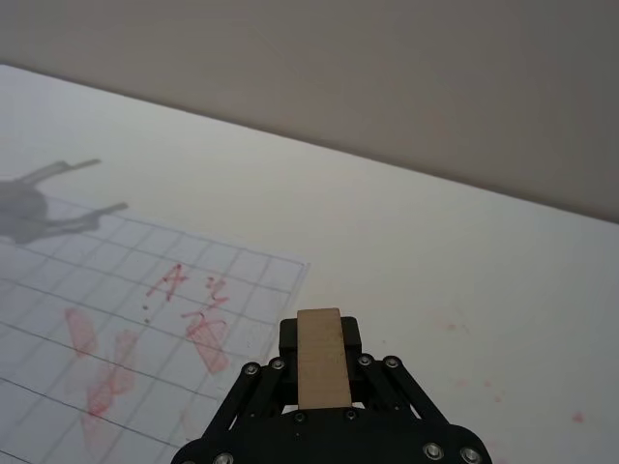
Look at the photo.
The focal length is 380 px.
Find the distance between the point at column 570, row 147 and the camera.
Depth: 32.6 centimetres.
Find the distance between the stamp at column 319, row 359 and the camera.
Depth: 14.2 centimetres.
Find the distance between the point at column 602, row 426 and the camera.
Depth: 22.4 centimetres.
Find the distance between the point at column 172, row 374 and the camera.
Depth: 22.4 centimetres.
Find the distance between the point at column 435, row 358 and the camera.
Depth: 24.9 centimetres.
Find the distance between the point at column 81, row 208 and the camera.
Depth: 32.3 centimetres.
